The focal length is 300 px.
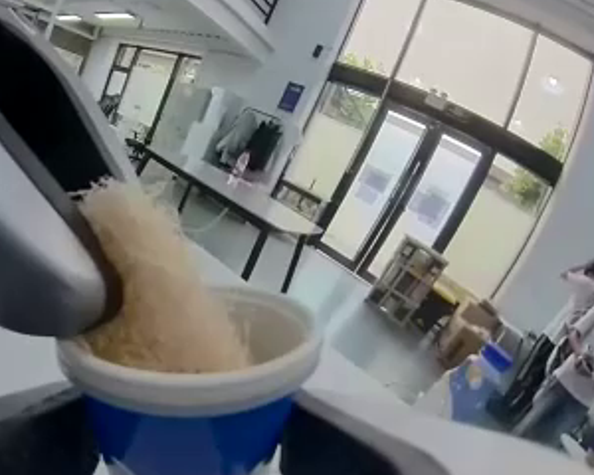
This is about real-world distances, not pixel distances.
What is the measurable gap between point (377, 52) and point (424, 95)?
874mm

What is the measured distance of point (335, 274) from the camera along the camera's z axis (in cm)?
393.1

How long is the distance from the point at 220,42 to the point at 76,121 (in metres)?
5.281

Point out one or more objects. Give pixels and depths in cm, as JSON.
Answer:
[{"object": "scrubber", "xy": [159, 297], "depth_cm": 5.5}, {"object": "blue cup", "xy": [189, 456], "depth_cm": 5.4}]

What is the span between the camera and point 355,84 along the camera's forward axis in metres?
4.077

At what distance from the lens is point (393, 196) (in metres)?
4.154

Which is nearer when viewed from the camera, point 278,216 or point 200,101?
point 278,216

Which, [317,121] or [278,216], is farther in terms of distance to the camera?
[317,121]

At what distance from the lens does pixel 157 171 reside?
12.285 feet

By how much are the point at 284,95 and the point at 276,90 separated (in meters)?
0.158

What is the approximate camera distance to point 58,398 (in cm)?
4.9

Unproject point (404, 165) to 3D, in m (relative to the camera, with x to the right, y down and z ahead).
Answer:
(1.462, -0.942, 4.098)

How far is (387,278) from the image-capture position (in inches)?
140.93

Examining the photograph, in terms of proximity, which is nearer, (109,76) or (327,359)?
(327,359)

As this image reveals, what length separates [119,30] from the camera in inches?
169.05

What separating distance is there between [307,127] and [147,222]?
4.551m

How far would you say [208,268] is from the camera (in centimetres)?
58.2

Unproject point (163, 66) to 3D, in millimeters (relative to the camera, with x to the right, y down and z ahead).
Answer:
(-2204, -3147, 4555)
